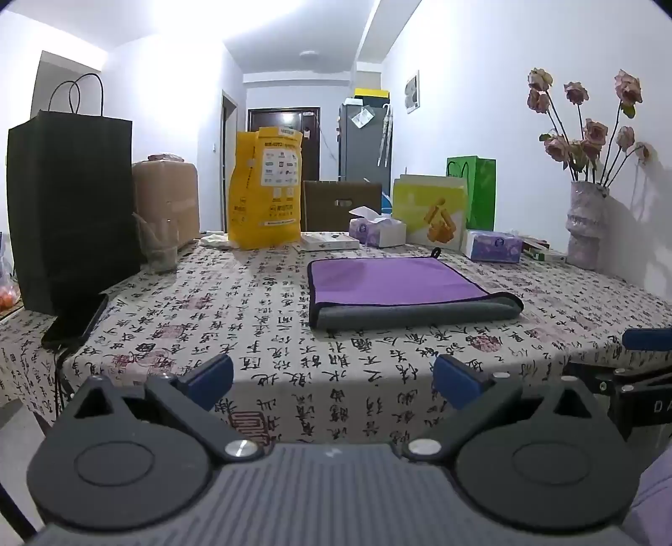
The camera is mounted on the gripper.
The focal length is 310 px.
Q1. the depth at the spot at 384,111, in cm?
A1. 311 cm

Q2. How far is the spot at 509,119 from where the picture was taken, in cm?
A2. 111 cm

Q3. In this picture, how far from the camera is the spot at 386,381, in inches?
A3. 11 in

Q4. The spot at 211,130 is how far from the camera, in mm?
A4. 3022 mm

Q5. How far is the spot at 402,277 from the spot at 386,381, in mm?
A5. 304 mm

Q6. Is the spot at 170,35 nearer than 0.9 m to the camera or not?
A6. no

